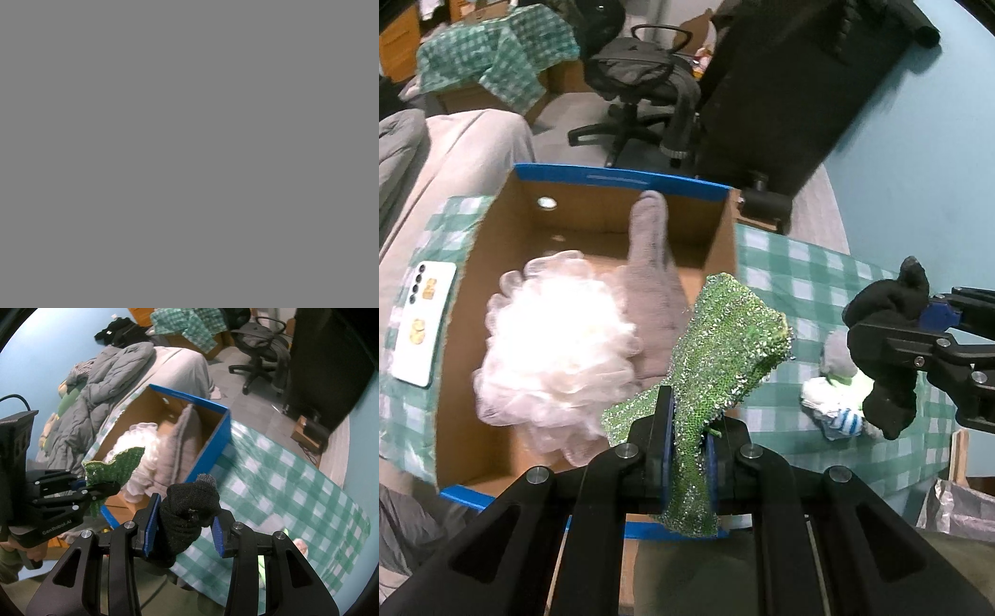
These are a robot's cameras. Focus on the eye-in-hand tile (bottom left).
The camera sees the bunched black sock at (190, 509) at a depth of 85 millimeters.
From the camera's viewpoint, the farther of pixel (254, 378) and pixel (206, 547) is pixel (254, 378).
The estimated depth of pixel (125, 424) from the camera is 344 millimeters.
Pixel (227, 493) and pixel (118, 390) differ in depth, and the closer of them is pixel (227, 493).
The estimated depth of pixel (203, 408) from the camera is 284 millimeters.
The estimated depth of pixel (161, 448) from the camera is 288 millimeters.
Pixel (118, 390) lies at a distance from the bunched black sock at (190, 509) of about 1065 millimeters.
